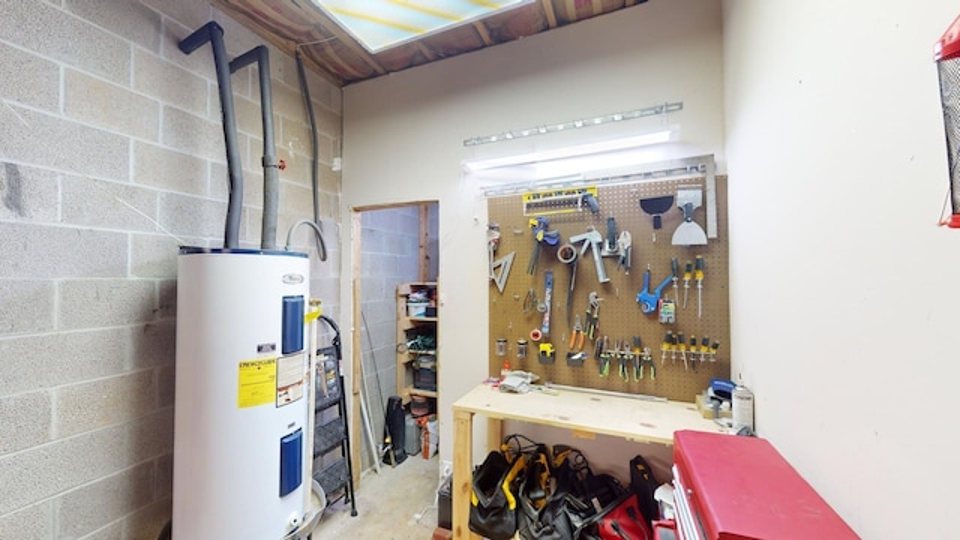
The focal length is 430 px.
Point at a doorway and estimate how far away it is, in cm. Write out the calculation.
Pixel: (378, 300)
Endpoints: (363, 468), (399, 204)
Size in the image = sqrt((399 - 363)^2 + (468 - 204)^2) = 266 px
Actual size: about 190.3 cm
Distance from the camera = focal length * actual size / size in the image = 430 * 190.3 / 266 = 307.6 cm
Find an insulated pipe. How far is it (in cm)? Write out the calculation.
Pixel: (228, 120)
Endpoints: (210, 21), (237, 246)
Size in the image = sqrt((237 - 210)^2 + (246 - 21)^2) = 227 px
Actual size: about 92.9 cm
Distance from the camera = focal length * actual size / size in the image = 430 * 92.9 / 227 = 176.0 cm
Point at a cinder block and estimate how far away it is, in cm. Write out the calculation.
Pixel: (102, 402)
Endpoints: (54, 417), (153, 387)
Size in the image = sqrt((153 - 54)^2 + (417 - 387)^2) = 103 px
Actual size: about 37.1 cm
Distance from the camera = focal length * actual size / size in the image = 430 * 37.1 / 103 = 154.9 cm
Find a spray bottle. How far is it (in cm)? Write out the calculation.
Pixel: (743, 407)
Endpoints: (741, 375), (750, 434)
Size in the image = sqrt((750 - 741)^2 + (434 - 375)^2) = 60 px
Actual size: about 20.5 cm
Distance from the camera = focal length * actual size / size in the image = 430 * 20.5 / 60 = 146.9 cm
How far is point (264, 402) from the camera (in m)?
1.481
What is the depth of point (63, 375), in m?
1.450
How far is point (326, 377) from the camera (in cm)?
223.1
